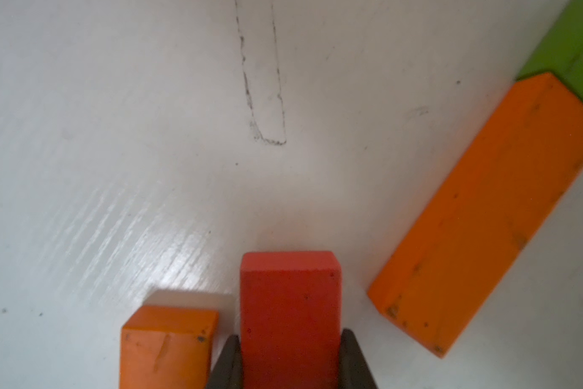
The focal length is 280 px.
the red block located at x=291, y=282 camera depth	7.9 cm
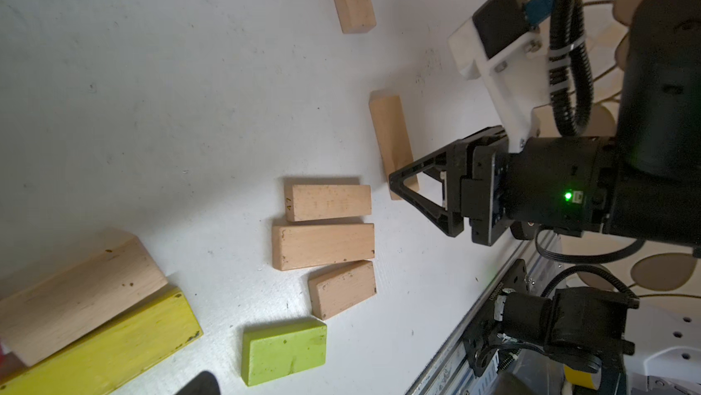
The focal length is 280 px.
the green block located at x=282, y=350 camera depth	19.2 cm
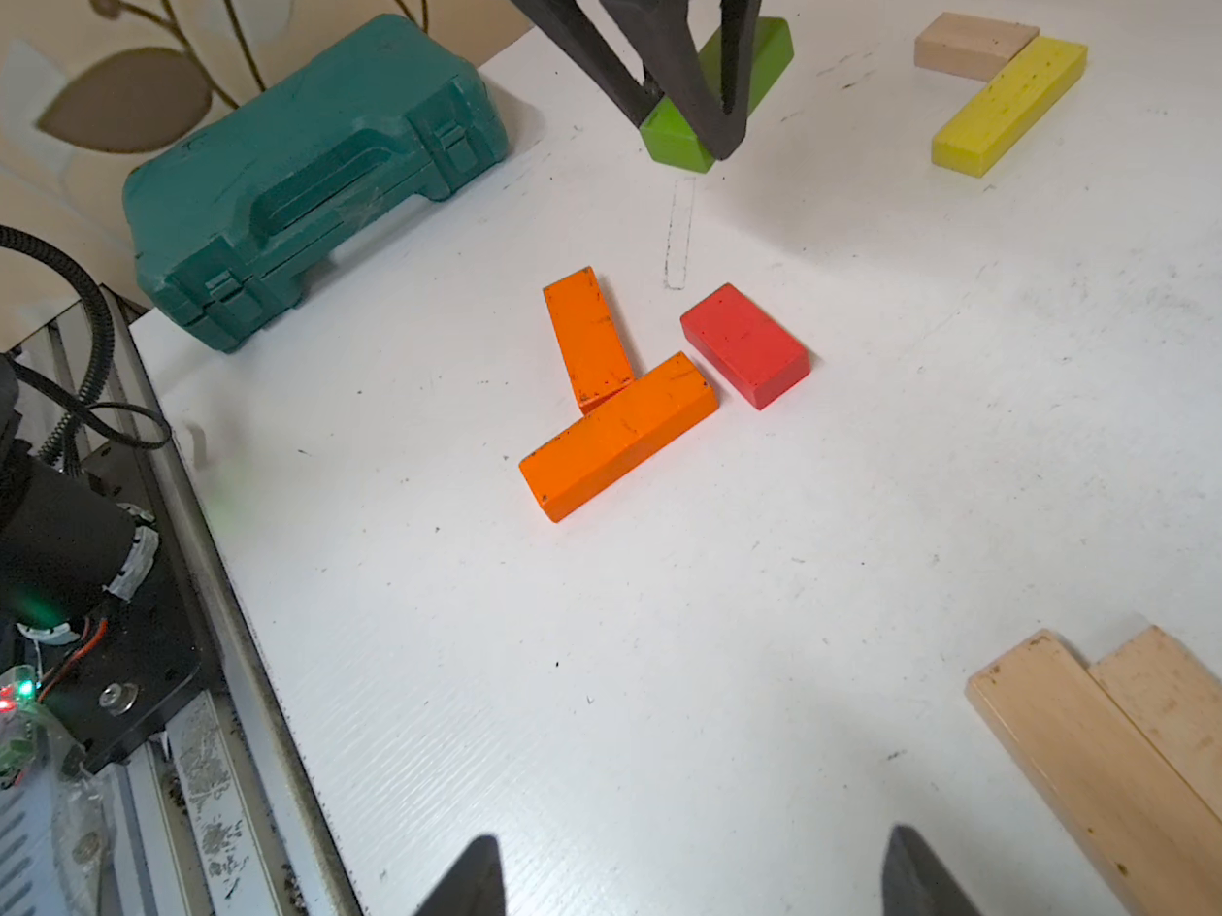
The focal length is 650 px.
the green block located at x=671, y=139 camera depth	25.7 cm
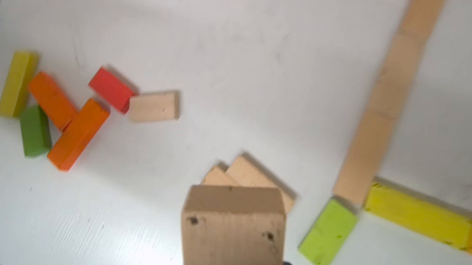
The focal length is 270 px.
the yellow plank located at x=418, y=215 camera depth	26.3 cm
